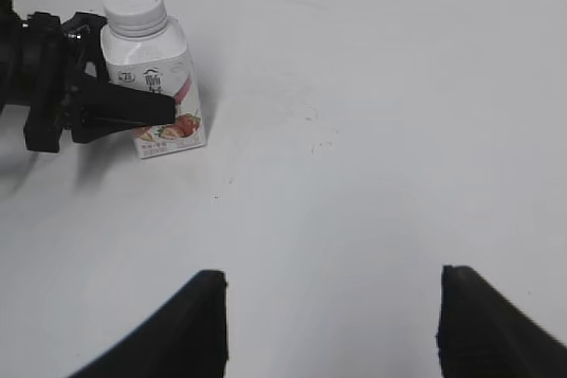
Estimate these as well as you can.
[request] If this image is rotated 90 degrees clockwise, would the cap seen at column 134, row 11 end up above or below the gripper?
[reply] Above.
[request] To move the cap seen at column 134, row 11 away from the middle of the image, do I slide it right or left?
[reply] Left.
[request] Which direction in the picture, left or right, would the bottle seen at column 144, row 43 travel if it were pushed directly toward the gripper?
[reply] Right.
